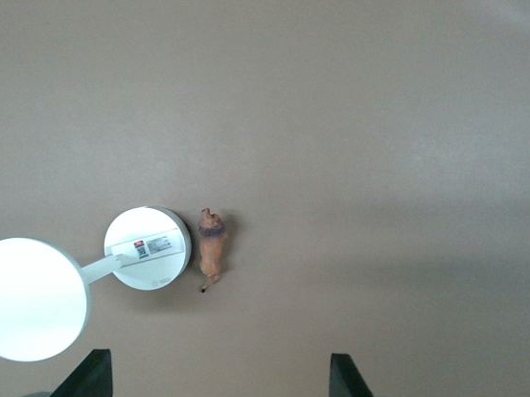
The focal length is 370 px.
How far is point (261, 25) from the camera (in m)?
0.499
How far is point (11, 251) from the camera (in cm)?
33.2
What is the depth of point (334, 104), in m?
0.505
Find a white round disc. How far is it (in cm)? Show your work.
Location: (23, 291)
Opposite edges: (23, 238), (23, 361)
Apparent size = 361 − 238 = 123 px
True size ≈ 11.7 cm
Depth = focal length × true size ÷ apparent size = 370 × 11.7 ÷ 123 = 35.2 cm
